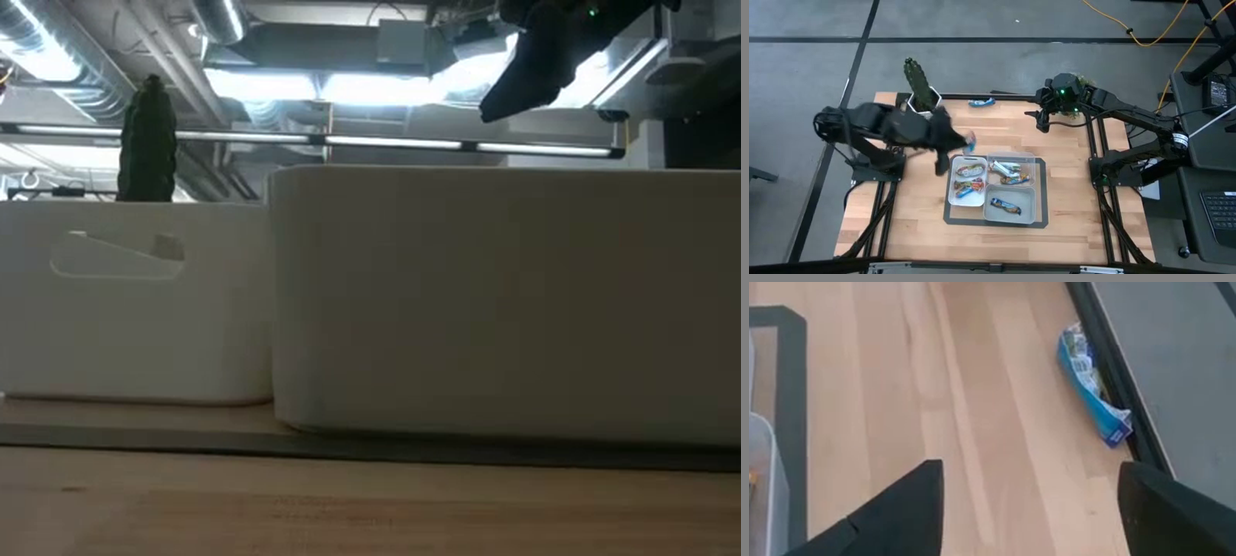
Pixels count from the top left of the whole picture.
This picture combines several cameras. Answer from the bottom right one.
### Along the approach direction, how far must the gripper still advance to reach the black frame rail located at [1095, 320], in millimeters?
Approximately 408 millimeters

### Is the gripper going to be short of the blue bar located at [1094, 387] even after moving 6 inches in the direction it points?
Yes

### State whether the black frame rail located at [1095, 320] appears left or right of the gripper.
Right

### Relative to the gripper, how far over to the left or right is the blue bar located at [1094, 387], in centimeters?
Right by 9.0 centimeters

